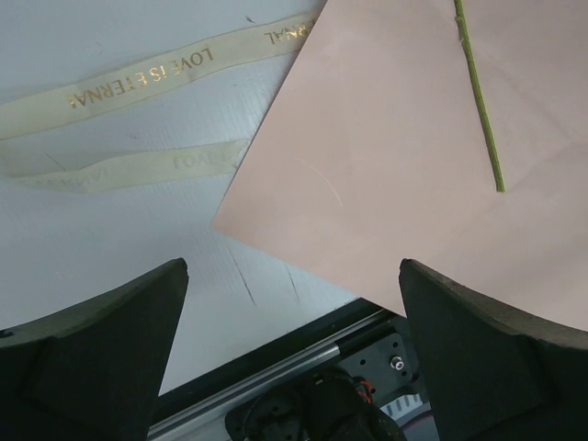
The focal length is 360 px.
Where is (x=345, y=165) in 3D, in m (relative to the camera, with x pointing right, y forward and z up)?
(0.046, 0.328, 0.055)

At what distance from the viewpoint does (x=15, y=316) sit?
27.4 centimetres

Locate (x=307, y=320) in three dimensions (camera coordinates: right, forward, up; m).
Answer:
(0.011, 0.351, -0.091)

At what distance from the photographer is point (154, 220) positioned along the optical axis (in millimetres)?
290

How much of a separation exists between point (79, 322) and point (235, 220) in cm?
22.9

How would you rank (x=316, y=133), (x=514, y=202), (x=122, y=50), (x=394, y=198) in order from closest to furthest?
1. (x=122, y=50)
2. (x=316, y=133)
3. (x=394, y=198)
4. (x=514, y=202)

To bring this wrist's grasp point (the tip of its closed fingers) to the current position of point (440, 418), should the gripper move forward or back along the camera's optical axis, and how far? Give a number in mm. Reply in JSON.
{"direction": "back", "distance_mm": 42}

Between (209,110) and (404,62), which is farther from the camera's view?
(404,62)

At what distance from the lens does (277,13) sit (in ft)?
0.931

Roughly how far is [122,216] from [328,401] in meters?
0.248

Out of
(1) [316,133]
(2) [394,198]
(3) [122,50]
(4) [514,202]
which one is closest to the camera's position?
(3) [122,50]

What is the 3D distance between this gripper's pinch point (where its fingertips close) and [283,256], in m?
0.180

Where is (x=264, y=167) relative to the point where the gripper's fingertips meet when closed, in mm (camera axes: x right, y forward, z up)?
(-25, 156, 67)

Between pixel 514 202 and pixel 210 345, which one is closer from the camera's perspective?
pixel 210 345

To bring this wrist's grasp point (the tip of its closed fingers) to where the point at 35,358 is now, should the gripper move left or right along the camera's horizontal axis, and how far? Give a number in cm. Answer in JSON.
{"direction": "left", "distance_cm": 4.5}

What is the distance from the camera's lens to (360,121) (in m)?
0.323

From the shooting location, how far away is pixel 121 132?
26.9cm

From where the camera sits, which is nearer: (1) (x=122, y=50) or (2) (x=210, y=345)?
(1) (x=122, y=50)

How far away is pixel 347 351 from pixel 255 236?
158mm

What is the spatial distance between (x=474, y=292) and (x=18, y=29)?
311 millimetres

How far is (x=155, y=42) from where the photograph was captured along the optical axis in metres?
0.263

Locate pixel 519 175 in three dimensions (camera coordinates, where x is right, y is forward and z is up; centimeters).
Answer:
(24.5, 39.1, 5.5)

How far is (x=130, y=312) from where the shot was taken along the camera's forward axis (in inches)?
3.89

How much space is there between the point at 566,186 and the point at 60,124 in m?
0.511

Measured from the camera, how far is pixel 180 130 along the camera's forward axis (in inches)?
11.05

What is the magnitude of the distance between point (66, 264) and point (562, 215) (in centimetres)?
51.7

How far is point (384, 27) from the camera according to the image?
311mm
